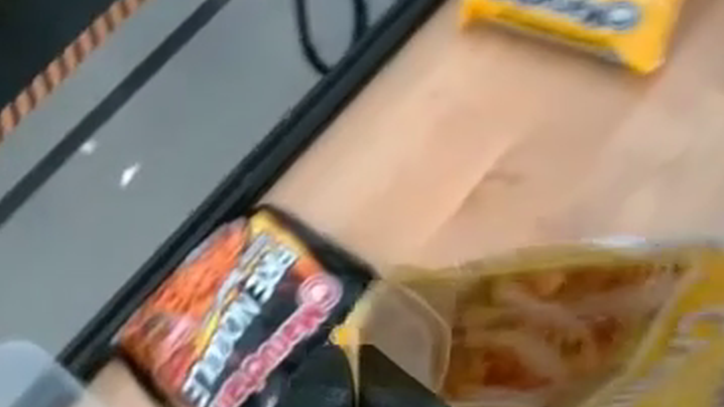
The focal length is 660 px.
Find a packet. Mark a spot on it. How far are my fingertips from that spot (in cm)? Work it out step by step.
Where the fingertips would meet: at (355, 376), depth ≈ 11.0 cm
Packet: at (253, 303), depth ≈ 37.0 cm
Forward = object depth − fingertip depth = 37.0 − 11.0 = 26.0 cm
Right of the fingertips ≈ -3.4 cm
Down from the fingertips ≈ 0.4 cm
Distance = √(forward² + right² + down²) = √(26.0² + (-3.4)² + 0.4²) = 26.2 cm
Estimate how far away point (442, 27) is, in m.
0.471
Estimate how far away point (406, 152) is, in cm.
43.3
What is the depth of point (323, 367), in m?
0.093
